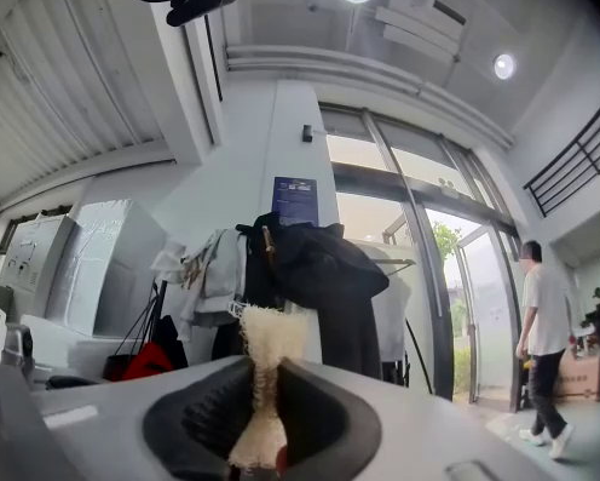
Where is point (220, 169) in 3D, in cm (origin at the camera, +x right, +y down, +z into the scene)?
(-60.8, -58.5, 133.4)

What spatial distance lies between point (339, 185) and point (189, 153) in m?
1.43

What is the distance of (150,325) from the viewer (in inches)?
21.62

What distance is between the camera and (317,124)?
181.2cm

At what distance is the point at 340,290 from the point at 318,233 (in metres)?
0.25

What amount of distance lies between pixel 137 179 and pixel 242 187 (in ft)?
3.27

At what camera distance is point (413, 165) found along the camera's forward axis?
8.173ft

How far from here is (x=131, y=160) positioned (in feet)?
3.95

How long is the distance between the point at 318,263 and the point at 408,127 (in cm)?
412.7

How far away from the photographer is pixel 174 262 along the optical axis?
621mm

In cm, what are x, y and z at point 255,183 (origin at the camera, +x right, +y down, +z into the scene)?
(-31.0, -41.9, 128.4)

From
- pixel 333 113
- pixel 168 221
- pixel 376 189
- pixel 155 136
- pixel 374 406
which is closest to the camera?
pixel 374 406

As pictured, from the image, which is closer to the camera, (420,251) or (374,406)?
(374,406)

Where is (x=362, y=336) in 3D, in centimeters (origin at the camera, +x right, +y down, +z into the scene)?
(20.5, 29.3, 52.2)

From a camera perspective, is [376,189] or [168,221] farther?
[376,189]

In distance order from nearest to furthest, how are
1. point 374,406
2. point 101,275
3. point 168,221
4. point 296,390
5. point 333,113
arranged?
point 374,406
point 296,390
point 101,275
point 168,221
point 333,113

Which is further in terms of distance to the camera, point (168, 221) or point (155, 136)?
point (155, 136)

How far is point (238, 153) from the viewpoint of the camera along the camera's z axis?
144.6cm

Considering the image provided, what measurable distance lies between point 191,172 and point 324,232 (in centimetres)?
121.7

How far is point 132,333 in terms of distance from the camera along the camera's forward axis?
590 millimetres

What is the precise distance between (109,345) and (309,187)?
4.742ft

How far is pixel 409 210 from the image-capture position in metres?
1.90

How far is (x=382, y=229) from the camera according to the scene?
75.72 inches
